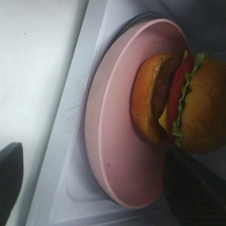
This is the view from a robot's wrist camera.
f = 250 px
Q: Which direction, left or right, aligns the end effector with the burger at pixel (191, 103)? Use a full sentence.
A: To reach the burger at pixel (191, 103), the hand has to go right.
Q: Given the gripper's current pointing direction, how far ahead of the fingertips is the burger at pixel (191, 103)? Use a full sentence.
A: The fingertips would come level with the burger at pixel (191, 103) after a forward move of 12.2 centimeters.
